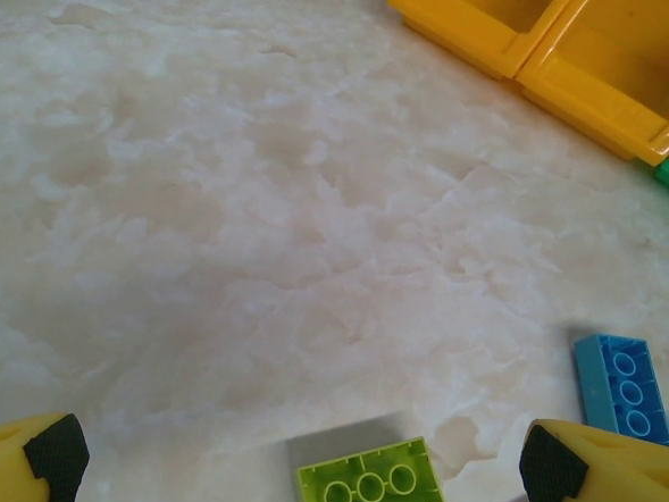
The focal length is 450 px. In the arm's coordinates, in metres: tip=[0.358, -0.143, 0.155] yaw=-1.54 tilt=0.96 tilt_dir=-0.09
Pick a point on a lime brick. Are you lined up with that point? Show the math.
Lime brick: at (370, 488)
Spot straight below the gripper: (251, 482)
Gap right in the picture ≈ 0.055 m
Gap up in the picture ≈ -0.004 m
Picture right, in the arm's axes = (cos(yaw), sin(yaw)) = (cos(-1.54), sin(-1.54)) = (0.031, -1.000)
Picture up, in the arm's axes = (-sin(yaw), cos(yaw)) = (1.000, 0.031)
Move = gap right × picture right + gap up × picture up = 0.055 × (0.031, -1.000) + (-0.004) × (1.000, 0.031) = (-0.002, -0.055) m
Goal = tip + move = (0.358, -0.143) + (-0.002, -0.055) = (0.356, -0.198) m
Distance to move = √((-0.002)² + (-0.055)²) = 0.055 m
Lined up (within 0.02 m)? 0.055 ≥ 0.02, so no
